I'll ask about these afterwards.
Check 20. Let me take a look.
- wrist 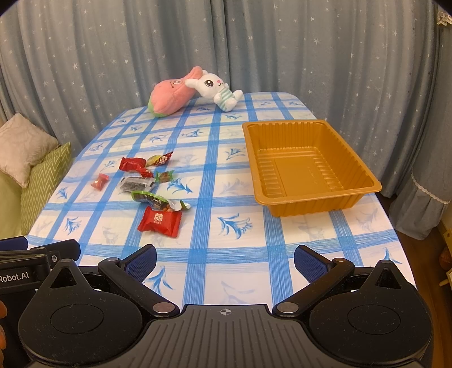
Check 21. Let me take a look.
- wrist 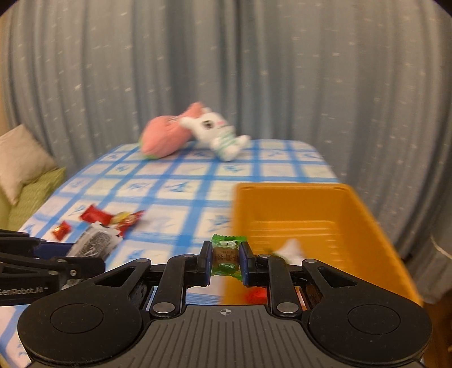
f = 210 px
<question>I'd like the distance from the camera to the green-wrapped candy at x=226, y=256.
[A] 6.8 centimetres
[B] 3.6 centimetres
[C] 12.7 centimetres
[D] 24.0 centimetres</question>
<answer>C</answer>
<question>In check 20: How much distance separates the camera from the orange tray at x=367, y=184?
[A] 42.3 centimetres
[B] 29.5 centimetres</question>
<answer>B</answer>
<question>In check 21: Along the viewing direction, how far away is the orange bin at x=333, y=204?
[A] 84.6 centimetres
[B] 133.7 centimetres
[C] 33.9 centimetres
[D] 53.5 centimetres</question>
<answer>C</answer>
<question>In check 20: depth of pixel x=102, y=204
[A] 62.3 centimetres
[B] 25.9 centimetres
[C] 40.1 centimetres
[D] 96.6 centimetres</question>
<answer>C</answer>
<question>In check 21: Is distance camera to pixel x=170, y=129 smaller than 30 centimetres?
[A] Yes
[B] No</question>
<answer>B</answer>
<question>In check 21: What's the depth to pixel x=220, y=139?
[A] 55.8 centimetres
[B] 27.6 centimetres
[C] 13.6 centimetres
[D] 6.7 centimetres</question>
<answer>A</answer>
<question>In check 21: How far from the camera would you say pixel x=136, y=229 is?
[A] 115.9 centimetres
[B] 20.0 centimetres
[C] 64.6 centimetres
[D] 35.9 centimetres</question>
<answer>D</answer>
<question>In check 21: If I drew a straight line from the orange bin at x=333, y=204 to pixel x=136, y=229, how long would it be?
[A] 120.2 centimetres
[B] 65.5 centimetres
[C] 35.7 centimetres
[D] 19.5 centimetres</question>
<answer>C</answer>
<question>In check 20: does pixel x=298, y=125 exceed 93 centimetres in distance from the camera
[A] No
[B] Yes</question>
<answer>A</answer>
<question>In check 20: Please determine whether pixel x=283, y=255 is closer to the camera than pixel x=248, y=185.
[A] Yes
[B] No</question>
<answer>A</answer>
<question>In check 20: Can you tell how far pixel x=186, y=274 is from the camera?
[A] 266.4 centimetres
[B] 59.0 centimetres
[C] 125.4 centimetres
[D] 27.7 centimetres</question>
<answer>D</answer>
